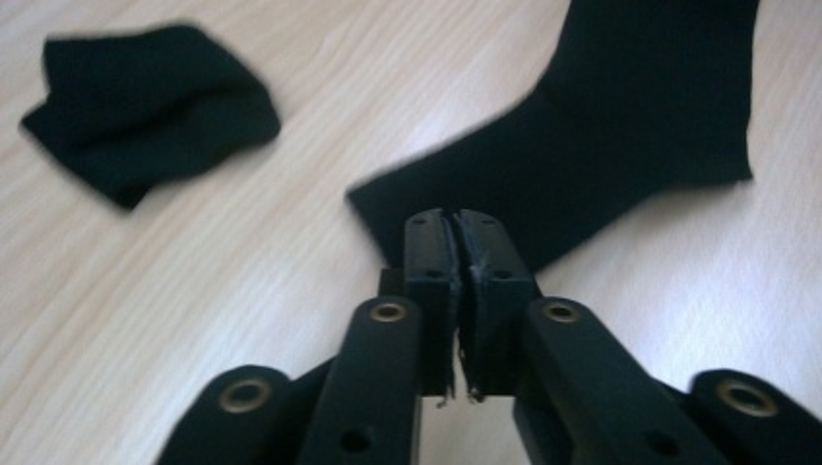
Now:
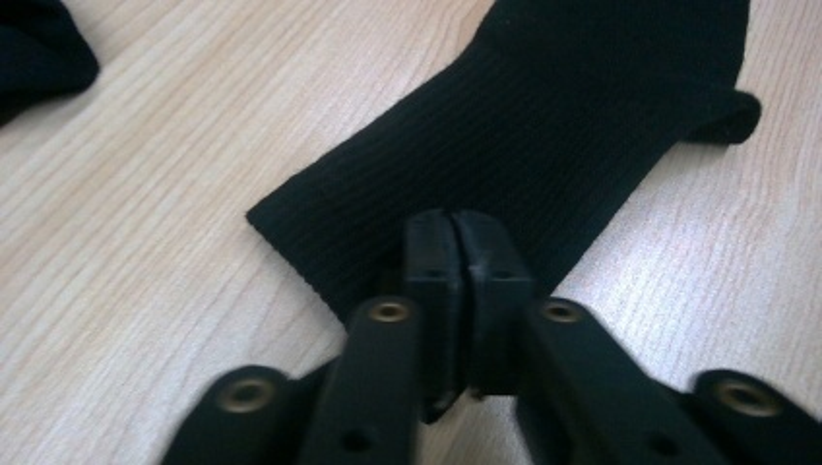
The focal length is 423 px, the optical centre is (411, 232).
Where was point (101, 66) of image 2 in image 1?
[281, 125]
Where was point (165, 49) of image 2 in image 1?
[326, 111]
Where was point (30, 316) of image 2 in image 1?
[246, 306]
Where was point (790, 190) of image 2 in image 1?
out of view
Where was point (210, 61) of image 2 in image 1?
[360, 120]
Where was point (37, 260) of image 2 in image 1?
[247, 267]
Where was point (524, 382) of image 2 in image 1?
on the gripper
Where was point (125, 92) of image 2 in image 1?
[299, 144]
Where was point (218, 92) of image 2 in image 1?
[368, 144]
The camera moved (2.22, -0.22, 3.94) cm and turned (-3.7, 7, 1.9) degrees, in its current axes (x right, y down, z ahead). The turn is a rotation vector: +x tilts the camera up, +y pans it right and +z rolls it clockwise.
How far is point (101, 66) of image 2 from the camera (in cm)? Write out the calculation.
Match in image 1: (281, 125)
Lens distortion: small
Without the rotation = (281, 125) rotated by (3.7, -7, -1.9) degrees = (215, 95)
Shift in x = 215 - 101 = 114 px
Pixels from centre = 215 - 411 = -196 px
Depth = (focal length * move right - pixels from centre * move ahead) / shift = (423 * 2.22 - (-196) * 3.94) / 114 = (939.06 - (-772.24)) / 114 = 1711.3 / 114 = 15.0 cm
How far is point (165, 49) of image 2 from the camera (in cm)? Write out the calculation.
Match in image 1: (326, 111)
Lens distortion: small
Without the rotation = (326, 111) rotated by (3.7, -7, -1.9) degrees = (263, 80)
Shift in x = 263 - 165 = 98 px
Pixels from centre = 263 - 411 = -148 px
Depth = (focal length * move right - pixels from centre * move ahead) / shift = (423 * 2.22 - (-148) * 3.94) / 98 = (939.06 - (-583.12)) / 98 = 1522.18 / 98 = 15.5 cm
